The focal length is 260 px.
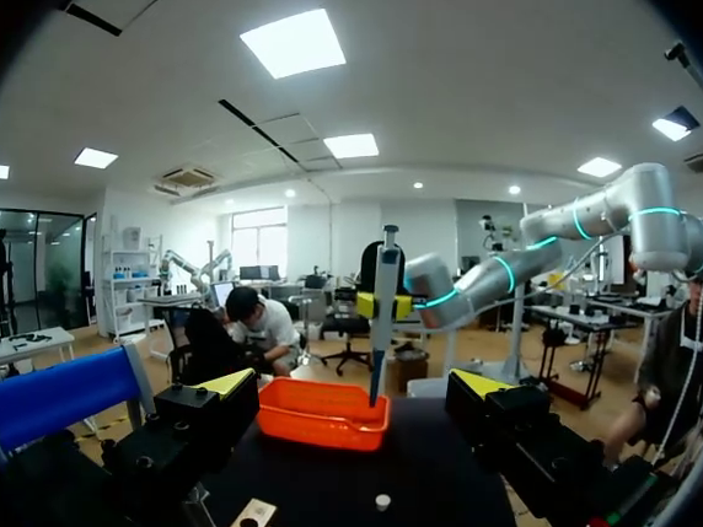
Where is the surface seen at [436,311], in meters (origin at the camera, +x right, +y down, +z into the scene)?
(0.180, 0.100, 0.523)

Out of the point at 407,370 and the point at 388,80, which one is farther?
the point at 407,370

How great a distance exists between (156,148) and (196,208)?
290.9 centimetres

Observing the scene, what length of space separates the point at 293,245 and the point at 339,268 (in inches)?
43.07

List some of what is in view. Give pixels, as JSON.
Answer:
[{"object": "basket", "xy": [322, 417]}]

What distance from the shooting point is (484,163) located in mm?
3357

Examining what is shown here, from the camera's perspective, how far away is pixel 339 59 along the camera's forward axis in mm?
1450

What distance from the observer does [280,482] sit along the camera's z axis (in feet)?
1.063

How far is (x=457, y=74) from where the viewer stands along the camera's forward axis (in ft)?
5.111

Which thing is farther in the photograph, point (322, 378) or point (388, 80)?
point (322, 378)

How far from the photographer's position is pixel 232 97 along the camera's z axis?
179.3 cm

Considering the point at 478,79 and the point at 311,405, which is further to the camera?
the point at 478,79

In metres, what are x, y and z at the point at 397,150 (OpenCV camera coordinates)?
(0.607, -1.504, 3.199)

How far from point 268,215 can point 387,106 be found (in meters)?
3.854

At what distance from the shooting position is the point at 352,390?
1.873ft

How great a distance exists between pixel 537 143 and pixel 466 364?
276.4cm

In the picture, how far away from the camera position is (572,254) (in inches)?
172.55

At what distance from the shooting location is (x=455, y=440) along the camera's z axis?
43.6 centimetres
